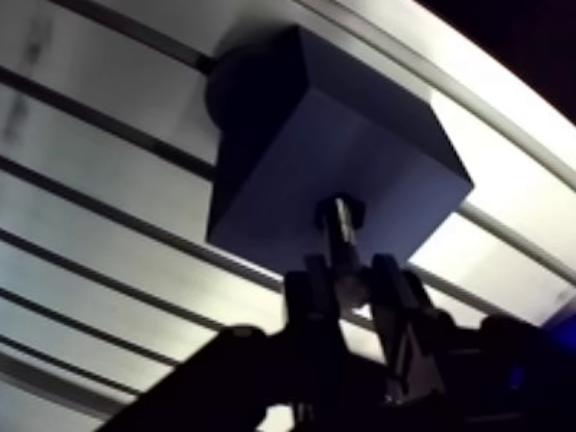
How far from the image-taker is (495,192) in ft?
0.94

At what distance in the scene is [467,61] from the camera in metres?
0.24

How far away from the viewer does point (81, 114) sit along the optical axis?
0.26m

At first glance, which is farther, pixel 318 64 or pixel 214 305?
pixel 214 305

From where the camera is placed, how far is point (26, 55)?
0.758 feet

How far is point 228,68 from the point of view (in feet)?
0.76

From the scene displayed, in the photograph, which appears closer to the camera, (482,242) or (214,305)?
(482,242)

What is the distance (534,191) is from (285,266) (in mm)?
158

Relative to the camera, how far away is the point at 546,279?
12.92 inches

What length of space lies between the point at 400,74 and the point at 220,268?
148mm

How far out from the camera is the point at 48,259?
30.8cm

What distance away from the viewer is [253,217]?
204 millimetres

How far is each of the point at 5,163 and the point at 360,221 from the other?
0.629 feet

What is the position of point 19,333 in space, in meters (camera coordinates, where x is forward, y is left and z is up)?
(0.346, 0.185, -0.081)

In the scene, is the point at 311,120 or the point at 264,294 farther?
the point at 264,294

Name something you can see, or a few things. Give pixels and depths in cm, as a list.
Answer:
- grey-blue block (277,162): 19.1 cm

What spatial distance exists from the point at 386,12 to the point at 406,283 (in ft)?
0.42

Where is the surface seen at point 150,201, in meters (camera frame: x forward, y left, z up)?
(0.284, 0.072, 0.008)
